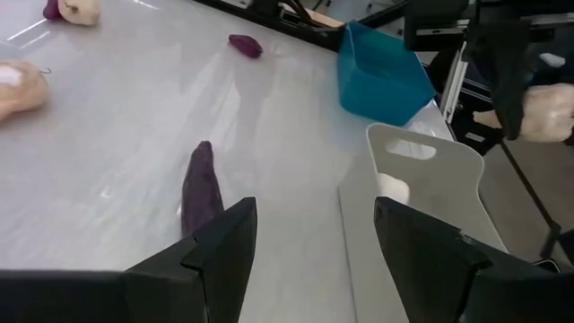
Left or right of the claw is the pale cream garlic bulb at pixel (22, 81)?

Left

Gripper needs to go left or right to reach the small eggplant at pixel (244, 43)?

Left

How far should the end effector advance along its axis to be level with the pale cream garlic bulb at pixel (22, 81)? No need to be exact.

16 centimetres

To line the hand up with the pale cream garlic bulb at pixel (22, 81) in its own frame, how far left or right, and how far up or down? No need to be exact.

Left 24 centimetres, then up 4 centimetres

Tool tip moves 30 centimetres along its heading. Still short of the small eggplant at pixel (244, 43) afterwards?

Yes

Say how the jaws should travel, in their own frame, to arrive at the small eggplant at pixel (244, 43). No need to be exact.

Left 8 centimetres, then up 8 centimetres, then forward 39 centimetres

